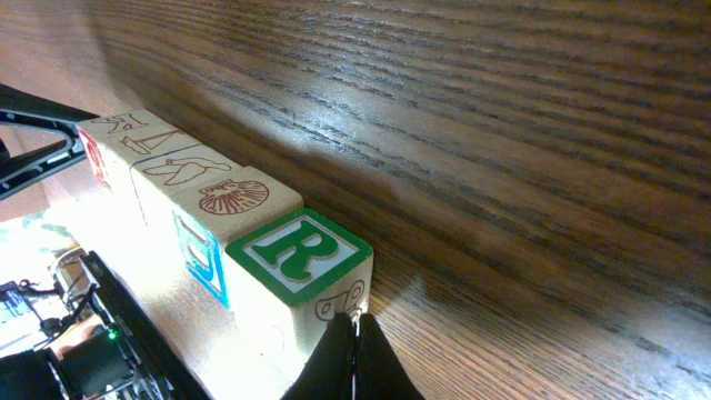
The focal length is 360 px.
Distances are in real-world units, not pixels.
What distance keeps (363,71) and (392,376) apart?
0.202 ft

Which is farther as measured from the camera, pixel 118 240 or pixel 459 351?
pixel 118 240

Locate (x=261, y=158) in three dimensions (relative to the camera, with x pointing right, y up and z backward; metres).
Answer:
(-0.031, 0.014, -0.122)

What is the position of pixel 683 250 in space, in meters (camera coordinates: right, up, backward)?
(0.049, -0.008, -0.052)

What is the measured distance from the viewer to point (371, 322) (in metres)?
0.085

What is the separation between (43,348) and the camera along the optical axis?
16.18 inches

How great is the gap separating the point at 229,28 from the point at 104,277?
55.2 cm

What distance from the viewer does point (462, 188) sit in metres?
0.074

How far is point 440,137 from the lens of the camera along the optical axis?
0.239 feet

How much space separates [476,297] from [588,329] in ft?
0.072

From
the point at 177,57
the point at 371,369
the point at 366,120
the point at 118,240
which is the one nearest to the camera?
the point at 371,369

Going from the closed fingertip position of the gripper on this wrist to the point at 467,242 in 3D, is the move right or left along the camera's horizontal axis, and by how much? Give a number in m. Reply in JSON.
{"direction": "right", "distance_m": 0.025}

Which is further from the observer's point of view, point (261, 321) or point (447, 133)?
point (261, 321)

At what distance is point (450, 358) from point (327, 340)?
0.129 feet

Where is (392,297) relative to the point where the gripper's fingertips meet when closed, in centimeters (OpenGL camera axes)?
(1.2, 0.7, -0.7)

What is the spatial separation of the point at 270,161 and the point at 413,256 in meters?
0.058

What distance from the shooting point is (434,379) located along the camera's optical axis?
0.338 ft

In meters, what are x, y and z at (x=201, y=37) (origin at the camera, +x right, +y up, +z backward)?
(-0.050, 0.054, -0.120)

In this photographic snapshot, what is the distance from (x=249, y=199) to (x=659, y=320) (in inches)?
3.85

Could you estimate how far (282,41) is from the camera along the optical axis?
0.309 ft

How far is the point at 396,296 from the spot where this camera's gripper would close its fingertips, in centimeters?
1.6

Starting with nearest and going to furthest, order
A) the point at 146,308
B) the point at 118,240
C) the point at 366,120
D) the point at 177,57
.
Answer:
the point at 366,120
the point at 177,57
the point at 118,240
the point at 146,308

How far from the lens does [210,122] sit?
0.138m

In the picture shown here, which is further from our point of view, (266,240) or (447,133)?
(266,240)

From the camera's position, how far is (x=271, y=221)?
0.105 m

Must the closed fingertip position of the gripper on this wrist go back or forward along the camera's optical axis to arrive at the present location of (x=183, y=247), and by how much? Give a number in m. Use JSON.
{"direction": "forward", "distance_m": 0.020}

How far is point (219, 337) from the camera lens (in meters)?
0.245
